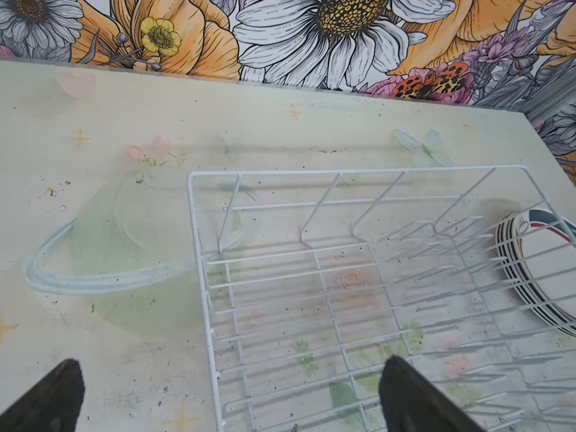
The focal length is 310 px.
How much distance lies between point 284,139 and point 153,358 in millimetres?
334

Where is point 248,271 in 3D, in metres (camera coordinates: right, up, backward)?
(-0.050, -0.061, -0.364)

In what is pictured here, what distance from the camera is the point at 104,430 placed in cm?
24.9

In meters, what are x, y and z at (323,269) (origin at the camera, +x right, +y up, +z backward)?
(0.041, -0.062, -0.406)

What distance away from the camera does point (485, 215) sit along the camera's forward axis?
57.5 centimetres

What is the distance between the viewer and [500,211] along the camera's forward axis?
595 mm

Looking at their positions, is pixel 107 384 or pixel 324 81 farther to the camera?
pixel 324 81

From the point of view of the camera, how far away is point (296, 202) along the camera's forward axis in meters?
0.43

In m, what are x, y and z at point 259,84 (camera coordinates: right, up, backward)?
(-0.054, 0.216, -0.530)

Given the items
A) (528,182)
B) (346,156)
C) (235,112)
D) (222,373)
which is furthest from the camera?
(528,182)

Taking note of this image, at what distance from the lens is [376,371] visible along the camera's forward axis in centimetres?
37.7

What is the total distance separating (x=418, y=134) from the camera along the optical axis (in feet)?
2.00

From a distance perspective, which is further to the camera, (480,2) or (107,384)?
(480,2)

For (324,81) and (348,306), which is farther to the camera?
(324,81)

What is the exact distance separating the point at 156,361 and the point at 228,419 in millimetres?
86

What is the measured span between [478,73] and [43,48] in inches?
30.77

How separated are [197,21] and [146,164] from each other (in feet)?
0.70

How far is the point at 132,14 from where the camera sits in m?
0.38

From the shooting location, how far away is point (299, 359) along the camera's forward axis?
34.6 centimetres

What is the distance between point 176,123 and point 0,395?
0.34 meters

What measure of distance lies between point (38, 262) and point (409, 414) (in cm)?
34.0

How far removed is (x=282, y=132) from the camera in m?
0.48

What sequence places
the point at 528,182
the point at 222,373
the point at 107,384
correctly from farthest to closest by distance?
1. the point at 528,182
2. the point at 222,373
3. the point at 107,384
